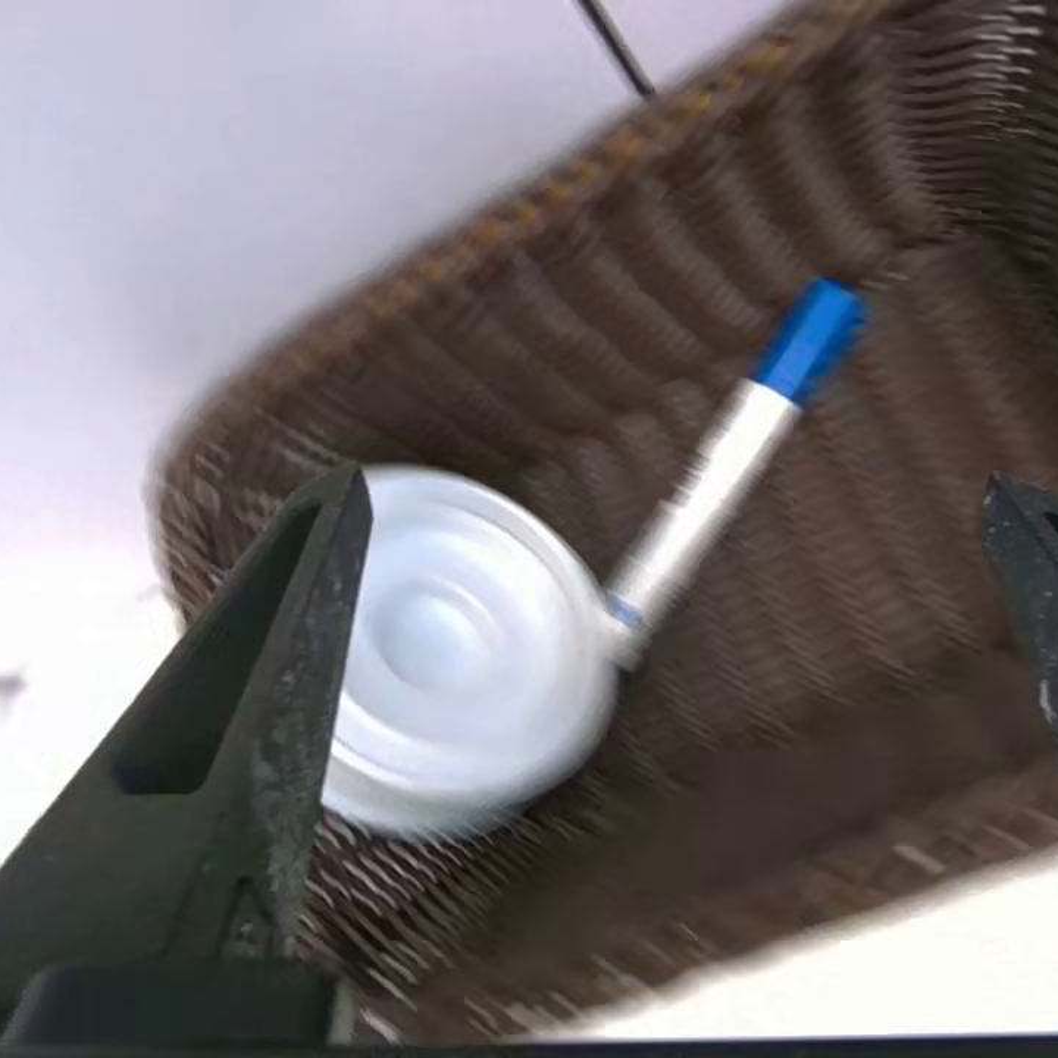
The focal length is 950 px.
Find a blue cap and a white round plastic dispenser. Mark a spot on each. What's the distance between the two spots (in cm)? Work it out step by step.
Blue cap: pixel (811, 343), depth ≈ 31.9 cm
White round plastic dispenser: pixel (478, 666), depth ≈ 29.6 cm
Offset in the image plane ≈ 15.2 cm
Depth offset = 31.9 − 29.6 = 2.3 cm
Straight-line distance = √(offset in the image plane² + depth offset²) = √(15.2² + 2.3²) = 15.4 cm
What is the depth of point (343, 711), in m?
0.258
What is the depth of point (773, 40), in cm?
24.1
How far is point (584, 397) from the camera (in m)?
0.335
